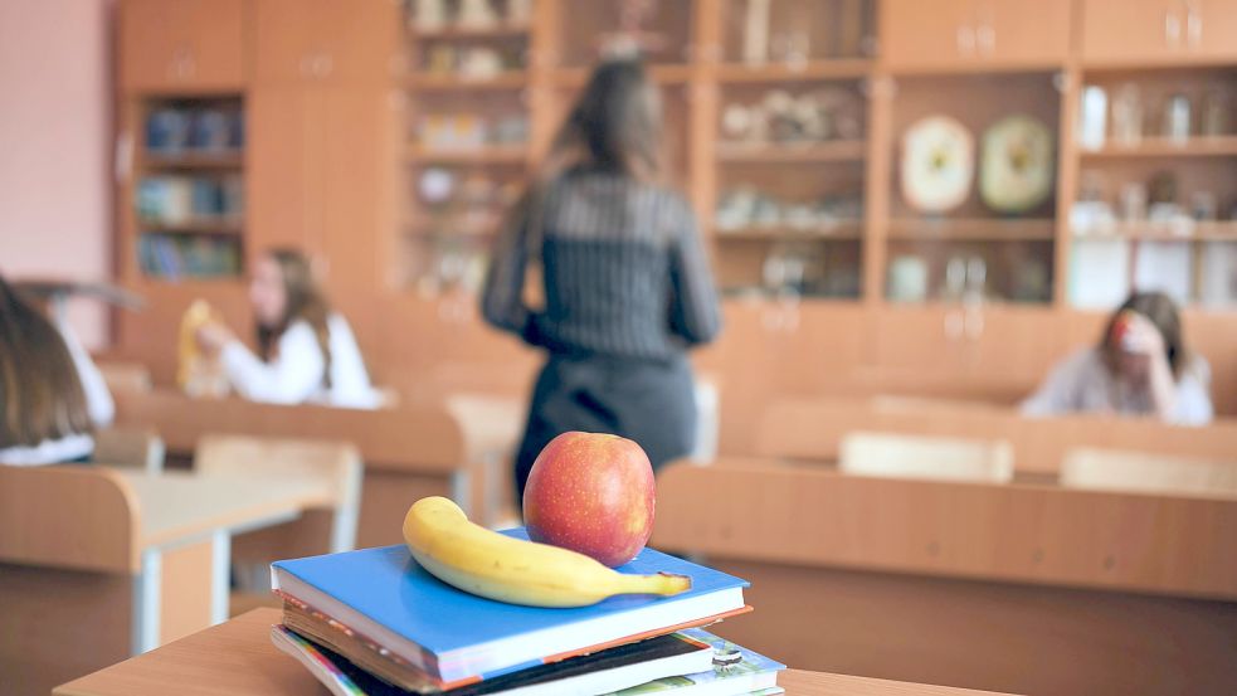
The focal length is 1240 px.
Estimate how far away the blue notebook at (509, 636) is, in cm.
76.6
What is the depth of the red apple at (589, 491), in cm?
82.5
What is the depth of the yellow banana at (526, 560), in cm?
77.2
